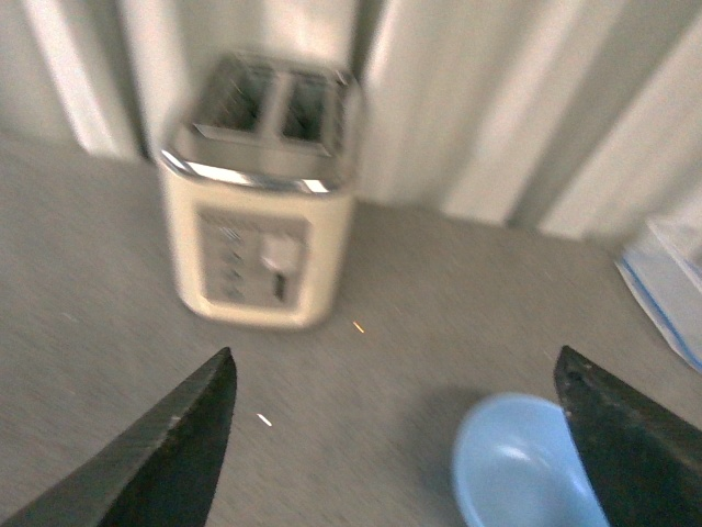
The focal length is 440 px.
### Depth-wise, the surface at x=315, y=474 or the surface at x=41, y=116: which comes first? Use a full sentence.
Comparing the surface at x=315, y=474 with the surface at x=41, y=116, the nearer to the camera is the surface at x=315, y=474.

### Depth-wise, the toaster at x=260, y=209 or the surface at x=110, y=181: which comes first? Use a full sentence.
Comparing the toaster at x=260, y=209 with the surface at x=110, y=181, the nearer to the camera is the toaster at x=260, y=209.

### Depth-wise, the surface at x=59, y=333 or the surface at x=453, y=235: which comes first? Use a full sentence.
Comparing the surface at x=59, y=333 with the surface at x=453, y=235, the nearer to the camera is the surface at x=59, y=333.

